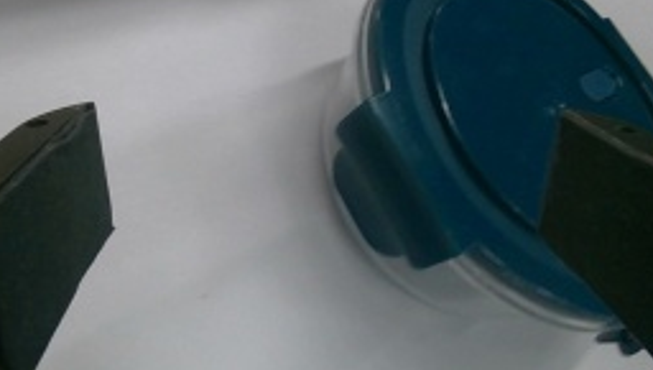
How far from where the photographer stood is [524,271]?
15.8 centimetres

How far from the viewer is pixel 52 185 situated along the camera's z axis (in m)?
0.08

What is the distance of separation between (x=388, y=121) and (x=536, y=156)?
0.181 feet

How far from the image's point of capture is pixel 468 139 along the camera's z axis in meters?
0.17

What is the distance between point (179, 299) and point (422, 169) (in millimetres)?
87

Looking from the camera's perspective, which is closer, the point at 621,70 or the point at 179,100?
the point at 179,100

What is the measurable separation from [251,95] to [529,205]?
114 millimetres

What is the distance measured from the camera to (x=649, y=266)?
0.271ft

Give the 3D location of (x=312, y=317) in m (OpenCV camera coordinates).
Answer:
(-0.005, 0.046, 0.199)

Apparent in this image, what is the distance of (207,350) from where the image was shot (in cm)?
17.6

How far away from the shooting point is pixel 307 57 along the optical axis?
248mm

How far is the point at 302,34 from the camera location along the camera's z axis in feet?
0.83

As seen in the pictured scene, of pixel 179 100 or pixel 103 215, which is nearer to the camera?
pixel 103 215

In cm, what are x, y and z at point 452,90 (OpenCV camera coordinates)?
(3.9, -2.9, 17.3)

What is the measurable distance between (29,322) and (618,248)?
0.288ft

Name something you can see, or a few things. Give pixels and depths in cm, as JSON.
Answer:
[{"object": "container", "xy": [498, 88], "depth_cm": 18.6}]

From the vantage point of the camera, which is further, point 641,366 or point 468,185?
point 641,366

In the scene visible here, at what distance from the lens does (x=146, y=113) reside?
0.649 feet
